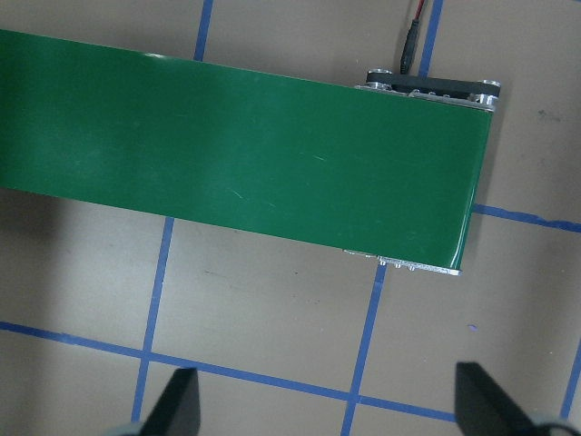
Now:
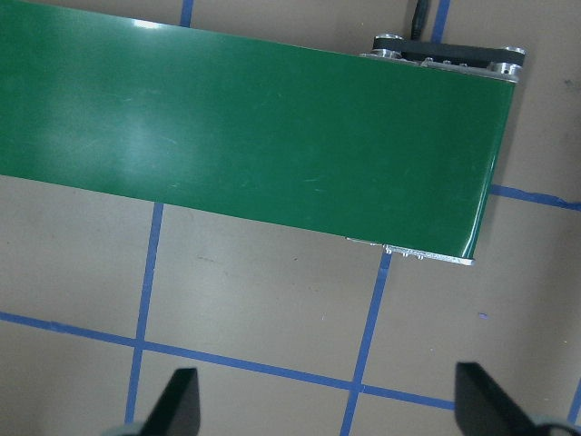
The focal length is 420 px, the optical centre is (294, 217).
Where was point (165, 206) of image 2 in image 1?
[175, 223]
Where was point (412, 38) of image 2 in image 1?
[401, 73]
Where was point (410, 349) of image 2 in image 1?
[405, 360]
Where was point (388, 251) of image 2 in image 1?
[382, 262]
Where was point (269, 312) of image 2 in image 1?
[270, 323]
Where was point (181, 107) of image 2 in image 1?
[194, 131]
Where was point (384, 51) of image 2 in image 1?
[376, 83]
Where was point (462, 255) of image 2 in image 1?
[450, 266]
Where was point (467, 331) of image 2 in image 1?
[458, 342]
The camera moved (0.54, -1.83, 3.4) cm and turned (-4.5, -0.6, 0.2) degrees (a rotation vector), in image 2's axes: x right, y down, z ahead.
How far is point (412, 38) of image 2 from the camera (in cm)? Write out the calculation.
Match in image 1: (401, 73)
Lens distortion: small
Without the rotation = (401, 73) rotated by (4.5, 0.6, -0.2) degrees = (409, 34)
Disparity in y = 34 - 38 = -4 px, too small to triangulate
Depth by eye ≈ 39.7 cm
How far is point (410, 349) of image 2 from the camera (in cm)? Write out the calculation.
Match in image 1: (405, 360)
Lens distortion: small
Without the rotation = (405, 360) rotated by (4.5, 0.6, -0.2) degrees = (408, 324)
Disparity in y = 324 - 349 = -25 px
Pixels from centre = 324 - 217 = 107 px
Depth = (focal length × move down - pixels from centre × move ahead) / disparity = (420 × (-1.83) - 107 × 3.4) / (-25) = (-768.6 - 363.8) / (-25) = -1132.4 / (-25) = 45.3 cm
